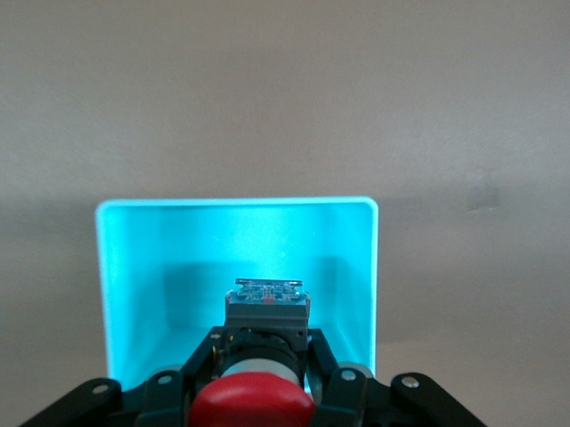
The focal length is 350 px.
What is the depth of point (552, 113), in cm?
24.9
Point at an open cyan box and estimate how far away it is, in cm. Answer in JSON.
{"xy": [134, 266], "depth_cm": 20.4}
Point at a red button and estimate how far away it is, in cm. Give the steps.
Location: (252, 402)
Edges: (195, 398), (311, 398)
Apparent size = 311 - 195 = 116 px
True size ≈ 3.3 cm
Distance = focal length · true size / apparent size = 350 · 3.3 / 116 = 10.0 cm
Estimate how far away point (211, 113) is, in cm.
23.7
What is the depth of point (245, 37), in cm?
23.2
